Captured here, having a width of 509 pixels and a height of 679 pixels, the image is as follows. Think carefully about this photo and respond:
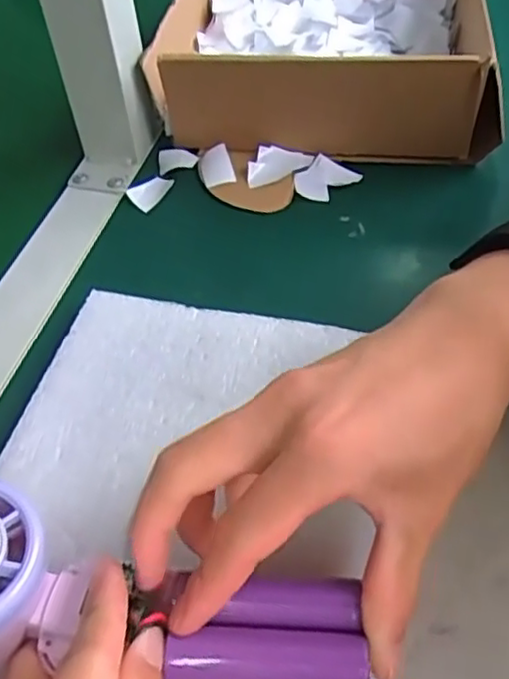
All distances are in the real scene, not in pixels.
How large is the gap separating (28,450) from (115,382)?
0.049m

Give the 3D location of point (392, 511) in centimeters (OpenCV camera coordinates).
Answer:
(4.5, 5.6, 22.0)

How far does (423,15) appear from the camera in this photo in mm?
511

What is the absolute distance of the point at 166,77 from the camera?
1.328 ft

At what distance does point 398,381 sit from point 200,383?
127 millimetres

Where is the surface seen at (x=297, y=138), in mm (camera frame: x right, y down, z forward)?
(28, -132, 430)

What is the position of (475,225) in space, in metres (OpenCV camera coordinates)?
(0.139, -0.072, 0.413)

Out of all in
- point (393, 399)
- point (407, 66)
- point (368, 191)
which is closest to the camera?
point (393, 399)

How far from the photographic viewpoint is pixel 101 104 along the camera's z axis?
0.418 metres

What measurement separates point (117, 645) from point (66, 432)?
0.120 meters

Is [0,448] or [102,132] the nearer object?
[0,448]

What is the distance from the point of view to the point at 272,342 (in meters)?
0.332

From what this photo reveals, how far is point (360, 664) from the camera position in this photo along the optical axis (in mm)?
219

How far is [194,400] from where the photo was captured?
317mm

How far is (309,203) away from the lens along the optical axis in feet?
1.361

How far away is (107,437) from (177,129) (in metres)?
0.228

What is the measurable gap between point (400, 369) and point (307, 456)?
4.6 centimetres

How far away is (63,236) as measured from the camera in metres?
0.407

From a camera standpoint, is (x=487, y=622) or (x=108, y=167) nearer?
(x=487, y=622)

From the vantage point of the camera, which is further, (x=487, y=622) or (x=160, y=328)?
(x=160, y=328)

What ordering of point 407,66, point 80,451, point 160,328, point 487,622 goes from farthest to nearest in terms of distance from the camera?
point 407,66, point 160,328, point 80,451, point 487,622

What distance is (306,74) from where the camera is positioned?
15.29 inches

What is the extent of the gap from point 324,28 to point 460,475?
0.380 metres
